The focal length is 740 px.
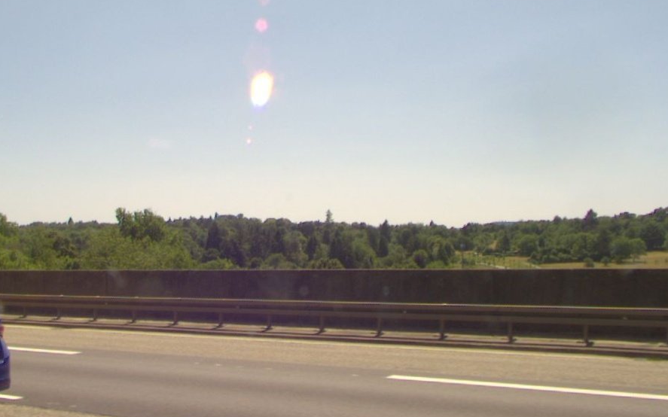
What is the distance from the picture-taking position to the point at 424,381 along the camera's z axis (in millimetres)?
10656

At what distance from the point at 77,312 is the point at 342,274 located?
8.32m

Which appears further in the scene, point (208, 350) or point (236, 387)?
point (208, 350)

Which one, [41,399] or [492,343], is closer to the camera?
[41,399]

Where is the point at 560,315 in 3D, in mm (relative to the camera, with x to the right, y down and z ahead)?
(4112, 1919, 14271)

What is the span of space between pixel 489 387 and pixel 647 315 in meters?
4.77

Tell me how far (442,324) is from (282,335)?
11.1ft

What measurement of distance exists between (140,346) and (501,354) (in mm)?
6796

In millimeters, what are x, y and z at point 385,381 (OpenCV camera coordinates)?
(679, 2268, 10105)

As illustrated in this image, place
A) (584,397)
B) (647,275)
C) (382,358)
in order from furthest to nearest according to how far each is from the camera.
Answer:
(647,275), (382,358), (584,397)

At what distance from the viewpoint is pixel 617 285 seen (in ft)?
49.2

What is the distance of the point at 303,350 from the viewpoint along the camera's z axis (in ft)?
45.4

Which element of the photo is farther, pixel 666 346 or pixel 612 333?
pixel 612 333

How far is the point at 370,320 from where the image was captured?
1688cm

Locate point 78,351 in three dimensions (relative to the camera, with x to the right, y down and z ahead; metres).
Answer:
(-4.70, 2.54, 13.04)

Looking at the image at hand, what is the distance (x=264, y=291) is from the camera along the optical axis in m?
18.0

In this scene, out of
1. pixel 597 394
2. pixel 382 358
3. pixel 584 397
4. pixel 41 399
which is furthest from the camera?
pixel 382 358

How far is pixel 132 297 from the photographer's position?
1962cm

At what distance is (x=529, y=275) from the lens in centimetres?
1562

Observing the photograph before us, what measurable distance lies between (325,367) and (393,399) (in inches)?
113

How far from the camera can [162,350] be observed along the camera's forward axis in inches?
532

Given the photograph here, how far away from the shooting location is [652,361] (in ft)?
42.6

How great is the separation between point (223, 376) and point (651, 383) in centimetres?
575
